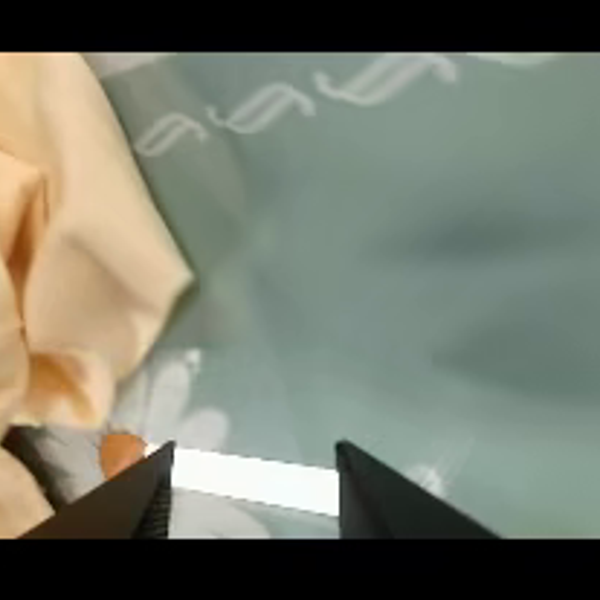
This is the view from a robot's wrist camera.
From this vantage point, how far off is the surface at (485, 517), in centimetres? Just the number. 18
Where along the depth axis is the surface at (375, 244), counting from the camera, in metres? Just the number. 0.18
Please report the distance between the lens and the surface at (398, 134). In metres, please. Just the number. 0.16
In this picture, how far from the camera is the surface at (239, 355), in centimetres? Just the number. 21
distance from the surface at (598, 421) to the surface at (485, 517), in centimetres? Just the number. 4
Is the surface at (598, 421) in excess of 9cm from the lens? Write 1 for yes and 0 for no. 1
